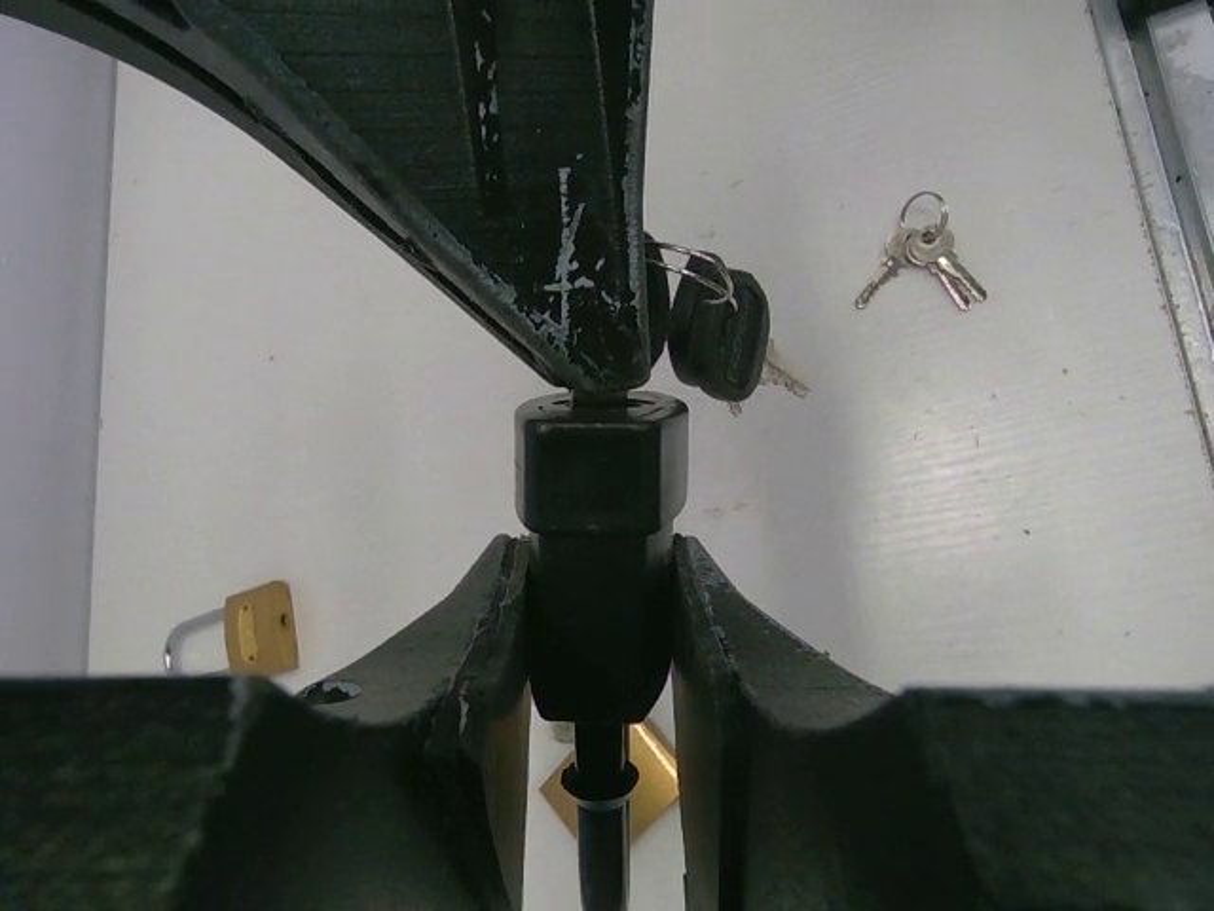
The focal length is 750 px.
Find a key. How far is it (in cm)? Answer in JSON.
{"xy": [930, 251], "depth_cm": 34.3}
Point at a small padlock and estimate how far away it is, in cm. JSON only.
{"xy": [258, 615], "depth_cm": 47.0}
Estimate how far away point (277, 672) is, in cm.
46.8
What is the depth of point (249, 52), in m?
0.088
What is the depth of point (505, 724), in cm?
8.8
